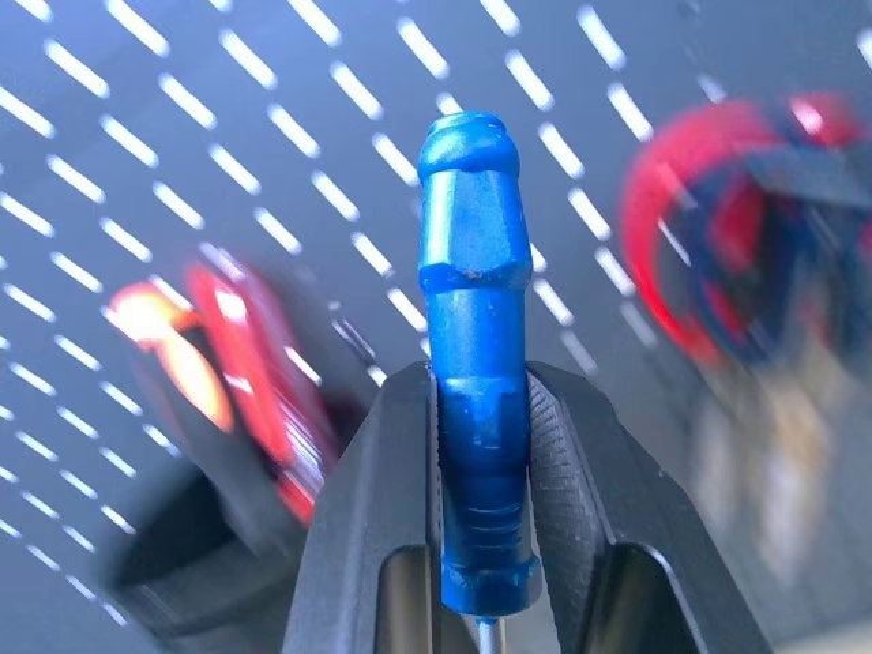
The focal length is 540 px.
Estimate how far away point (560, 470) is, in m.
0.07
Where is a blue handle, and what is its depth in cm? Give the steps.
Pixel: (473, 342)
Edges: (472, 112), (481, 620)
Apparent span = √((481 - 472)² + (620 - 112)²) = 508 px
True span ≈ 8.8 cm
Depth = focal length · true span / apparent span = 540 · 8.8 / 508 = 9.4 cm
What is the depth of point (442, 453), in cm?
9.2
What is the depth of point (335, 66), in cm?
15.0
